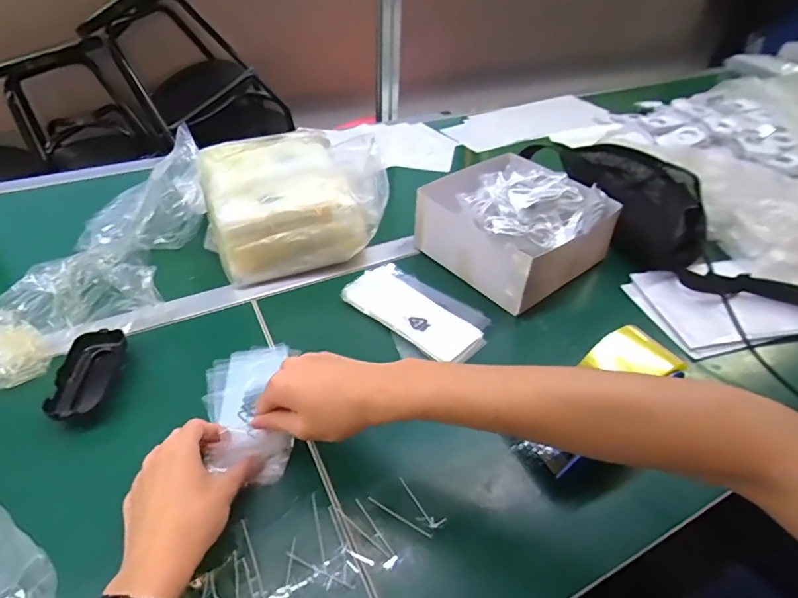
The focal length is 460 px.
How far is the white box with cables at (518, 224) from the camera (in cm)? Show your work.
Edge pixels: (437, 179), (578, 276)
Physical span ~ 24.0 cm
Span in pixels = sqrt((578 - 437)**2 + (276 - 179)**2) = 171 px
Depth = focal length * physical span / span in pixels = 460 * 24.0 / 171 = 64.6 cm
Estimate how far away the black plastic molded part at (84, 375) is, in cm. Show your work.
Edge pixels: (111, 330), (60, 420)
Physical span ~ 10.8 cm
Span in pixels = sqrt((111 - 60)**2 + (420 - 330)**2) = 103 px
Depth = focal length * physical span / span in pixels = 460 * 10.8 / 103 = 48.2 cm
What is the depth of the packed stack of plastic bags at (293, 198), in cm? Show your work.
Edge pixels: (203, 194), (389, 194)
Physical span ~ 27.4 cm
Span in pixels = 389 - 203 = 186 px
Depth = focal length * physical span / span in pixels = 460 * 27.4 / 186 = 67.8 cm
